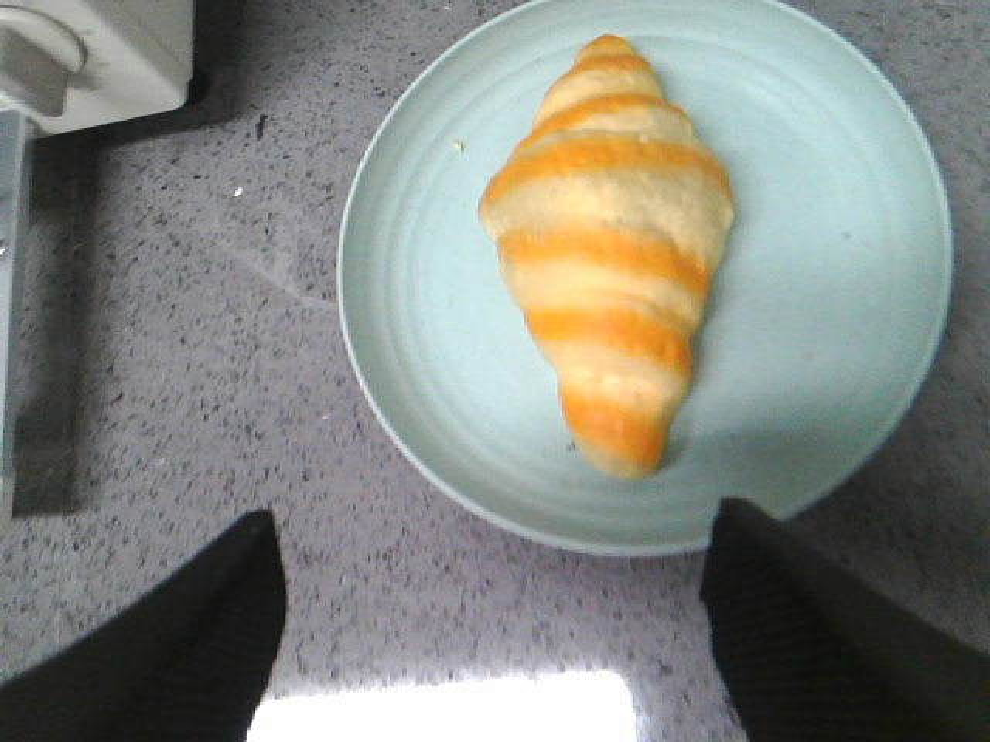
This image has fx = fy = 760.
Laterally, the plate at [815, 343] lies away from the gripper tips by 10.6cm to the right.
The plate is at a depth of 25.3cm.
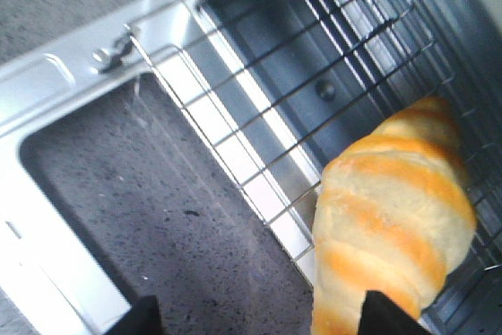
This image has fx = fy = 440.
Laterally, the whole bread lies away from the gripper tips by 5.7cm to the right.
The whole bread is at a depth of 19.4cm.
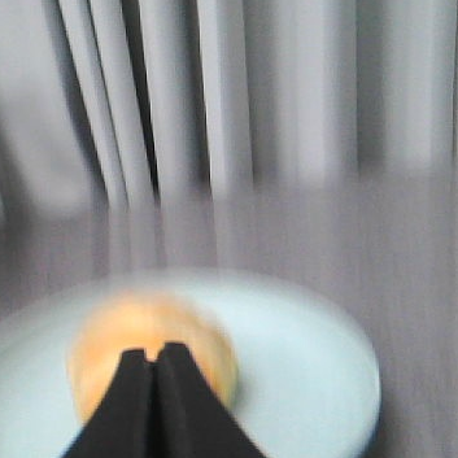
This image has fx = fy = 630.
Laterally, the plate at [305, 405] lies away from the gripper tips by 7.0cm to the right.
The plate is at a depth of 29.9cm.
